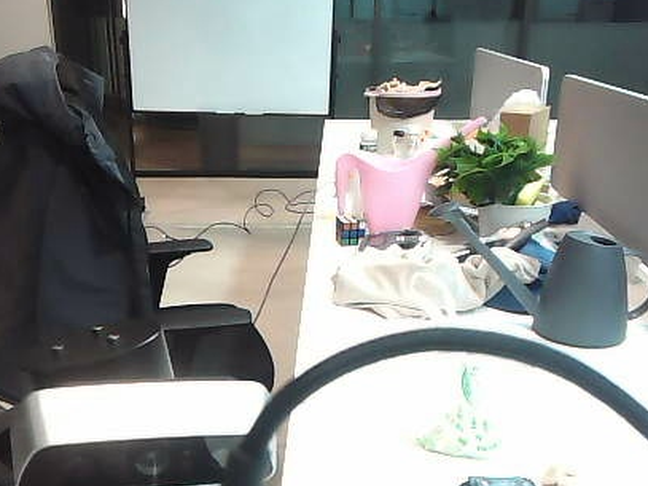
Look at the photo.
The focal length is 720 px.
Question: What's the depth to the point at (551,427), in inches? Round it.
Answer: 38

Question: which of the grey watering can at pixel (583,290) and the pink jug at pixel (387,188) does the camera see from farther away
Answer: pink jug

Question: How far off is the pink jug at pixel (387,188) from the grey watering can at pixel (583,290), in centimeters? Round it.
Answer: 53

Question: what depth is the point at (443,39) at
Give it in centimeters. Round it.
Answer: 423

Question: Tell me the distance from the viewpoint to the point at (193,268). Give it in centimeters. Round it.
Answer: 353

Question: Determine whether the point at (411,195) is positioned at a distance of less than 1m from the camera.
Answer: Nope.

